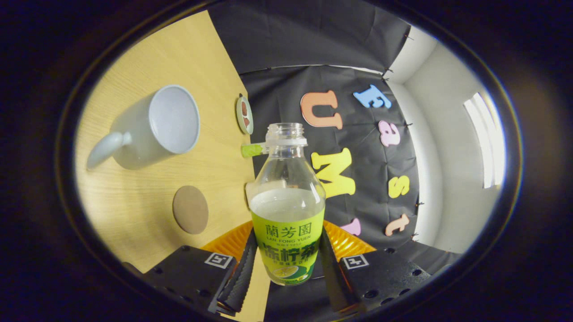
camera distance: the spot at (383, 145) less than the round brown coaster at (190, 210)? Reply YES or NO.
NO
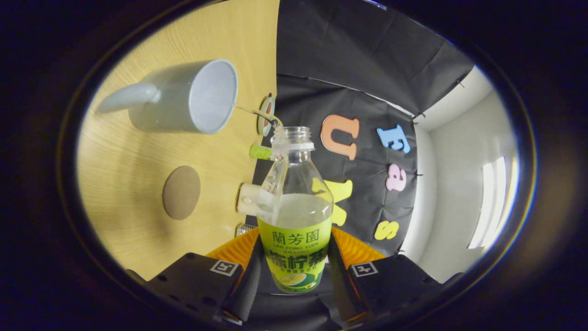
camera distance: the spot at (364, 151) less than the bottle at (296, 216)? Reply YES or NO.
NO
